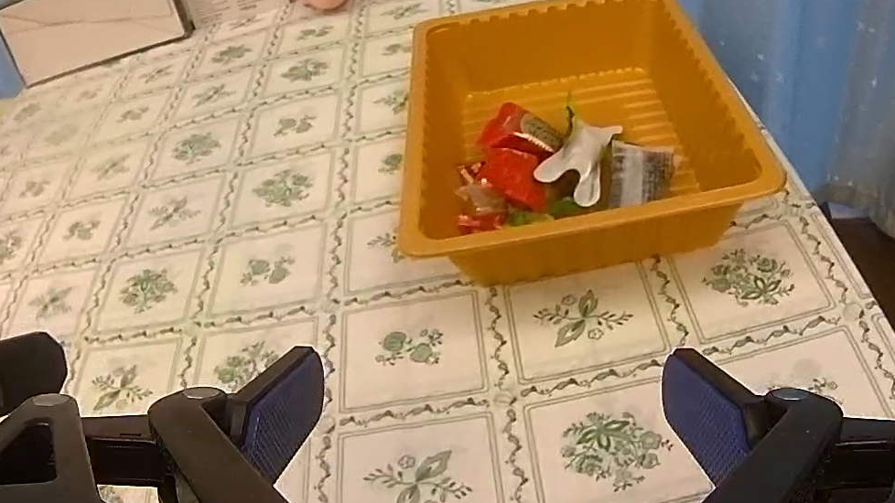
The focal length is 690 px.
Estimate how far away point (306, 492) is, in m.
0.328
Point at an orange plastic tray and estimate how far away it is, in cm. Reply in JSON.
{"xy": [624, 51], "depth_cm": 56.6}
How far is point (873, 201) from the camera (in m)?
1.297
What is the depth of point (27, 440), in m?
0.072
